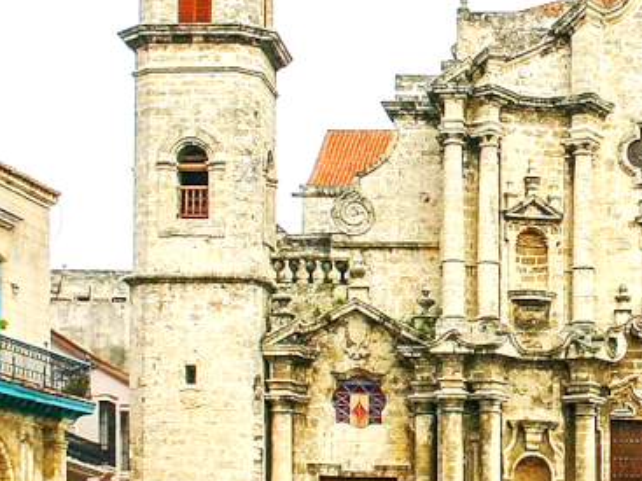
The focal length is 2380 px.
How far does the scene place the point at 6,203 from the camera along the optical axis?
42.5m

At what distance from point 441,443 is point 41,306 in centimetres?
816

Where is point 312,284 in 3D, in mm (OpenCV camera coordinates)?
(-168, 877, 48163)

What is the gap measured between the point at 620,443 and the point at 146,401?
9339 millimetres

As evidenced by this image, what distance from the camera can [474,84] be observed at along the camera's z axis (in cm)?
4750

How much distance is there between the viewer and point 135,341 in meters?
46.4

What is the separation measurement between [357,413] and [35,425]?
27.3 feet

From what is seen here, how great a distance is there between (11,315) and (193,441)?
5.08 metres

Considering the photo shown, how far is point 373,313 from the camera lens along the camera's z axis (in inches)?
1864

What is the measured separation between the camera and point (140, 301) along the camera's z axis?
1828 inches

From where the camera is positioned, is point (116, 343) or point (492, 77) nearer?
point (492, 77)

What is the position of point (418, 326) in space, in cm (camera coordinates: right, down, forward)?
(195, 171, 4758)

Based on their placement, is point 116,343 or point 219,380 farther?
point 116,343

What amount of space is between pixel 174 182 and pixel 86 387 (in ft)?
19.1

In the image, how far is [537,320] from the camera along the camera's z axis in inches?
1876

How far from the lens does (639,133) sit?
4799cm

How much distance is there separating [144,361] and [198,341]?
1087mm

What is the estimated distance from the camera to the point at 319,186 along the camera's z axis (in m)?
56.9

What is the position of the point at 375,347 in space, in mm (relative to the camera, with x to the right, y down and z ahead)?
(1078, 2117, 47496)

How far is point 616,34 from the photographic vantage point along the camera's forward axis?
48.2m
